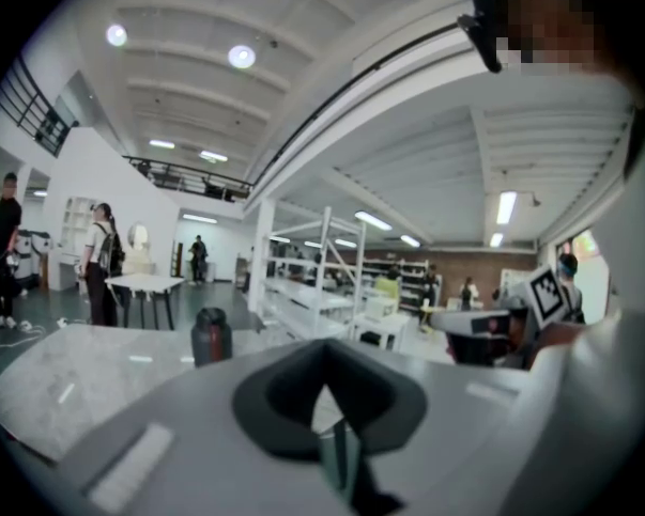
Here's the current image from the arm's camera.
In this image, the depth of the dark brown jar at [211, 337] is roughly 38 centimeters.
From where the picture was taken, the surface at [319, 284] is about 147 centimeters away.
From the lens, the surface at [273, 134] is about 415 centimeters away.
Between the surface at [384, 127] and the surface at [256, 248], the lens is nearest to the surface at [384, 127].
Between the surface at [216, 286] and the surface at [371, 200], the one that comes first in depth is the surface at [371, 200].
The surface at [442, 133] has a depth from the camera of 121 centimeters.
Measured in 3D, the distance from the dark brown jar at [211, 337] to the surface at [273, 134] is 568 centimeters.
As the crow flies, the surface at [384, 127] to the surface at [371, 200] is 179 centimeters.
